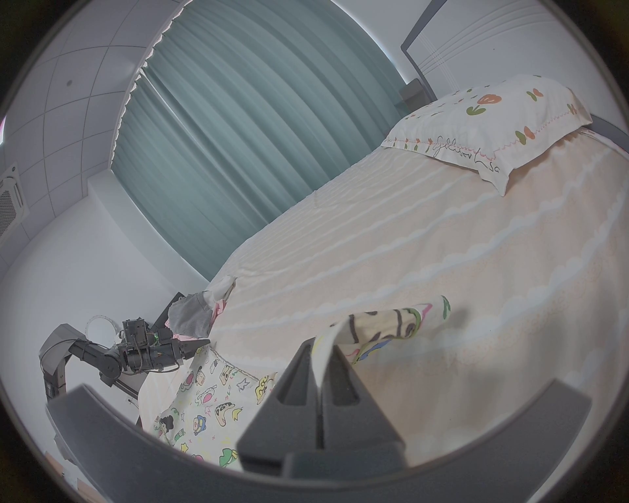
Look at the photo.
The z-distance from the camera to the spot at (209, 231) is 1.84 m.
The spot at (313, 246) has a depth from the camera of 0.42 m.
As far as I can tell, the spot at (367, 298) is 0.20 m from the camera.
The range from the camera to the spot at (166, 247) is 2.04 m.
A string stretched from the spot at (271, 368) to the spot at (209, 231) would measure 2.07 m.
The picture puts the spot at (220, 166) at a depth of 1.36 m.
